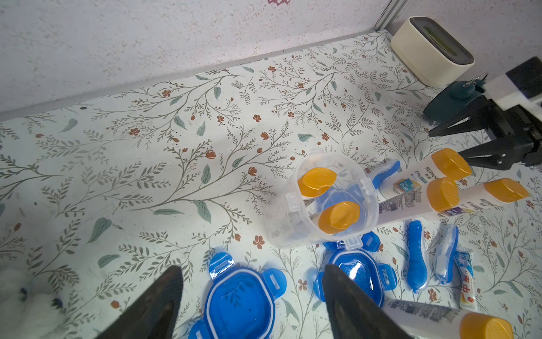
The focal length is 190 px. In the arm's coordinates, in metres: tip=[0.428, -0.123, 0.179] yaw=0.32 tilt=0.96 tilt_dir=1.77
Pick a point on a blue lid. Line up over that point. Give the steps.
Blue lid: pixel (243, 293)
Going straight down, the gripper lands at: (235, 274)
Error right in the image: about 0.012 m
Error up in the image: about -0.020 m
Image right, in the arm's axes = (cos(yaw), sin(yaw)) = (cos(0.32), sin(0.32)) = (0.949, 0.315)
Image up, in the arm's axes = (-sin(yaw), cos(yaw)) = (-0.315, 0.949)
Move = error right * image right + error up * image up = 0.012 * (0.949, 0.315) + (-0.020) * (-0.315, 0.949) = (0.018, -0.015) m
New position = tip + move = (0.428, -0.123) + (0.018, -0.015) = (0.446, -0.138) m
Distance to move = sqrt(0.018^2 + (-0.015)^2) = 0.023 m
Lined up before the move (within 0.02 m)? 0.023 >= 0.02, so no
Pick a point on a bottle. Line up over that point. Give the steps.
Bottle: pixel (445, 164)
Going straight down, the gripper lands at: (235, 274)
Error right in the image: about 0.273 m
Error up in the image: about 0.123 m
Image right, in the arm's axes = (cos(yaw), sin(yaw)) = (cos(0.32), sin(0.32)) = (0.949, 0.315)
Image up, in the arm's axes = (-sin(yaw), cos(yaw)) = (-0.315, 0.949)
Move = error right * image right + error up * image up = 0.273 * (0.949, 0.315) + 0.123 * (-0.315, 0.949) = (0.220, 0.203) m
New position = tip + move = (0.428, -0.123) + (0.220, 0.203) = (0.648, 0.080) m
Distance to move = sqrt(0.220^2 + 0.203^2) = 0.299 m
Lined up before the move (within 0.02 m)? 0.299 >= 0.02, so no
